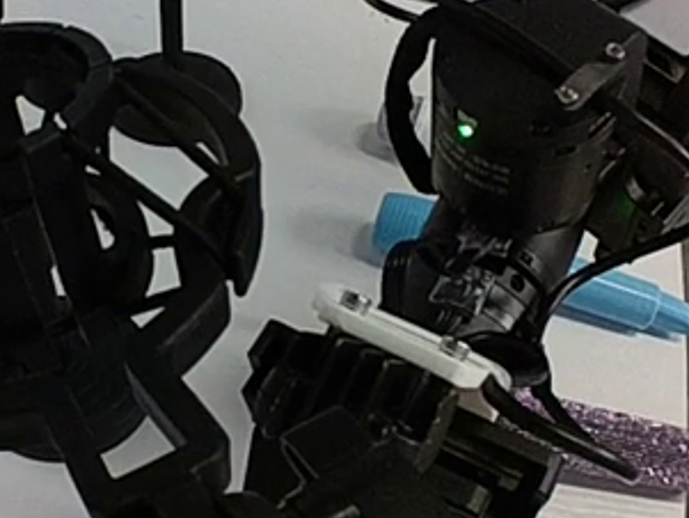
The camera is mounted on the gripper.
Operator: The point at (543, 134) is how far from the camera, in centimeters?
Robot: 20.6 cm
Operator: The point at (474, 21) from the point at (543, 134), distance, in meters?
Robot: 0.041 m
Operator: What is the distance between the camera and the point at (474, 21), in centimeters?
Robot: 21.9 cm
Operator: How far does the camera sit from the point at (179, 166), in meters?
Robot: 0.565 m
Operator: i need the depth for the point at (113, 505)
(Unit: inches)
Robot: 3.3 in
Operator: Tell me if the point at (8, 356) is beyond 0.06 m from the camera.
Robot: Yep
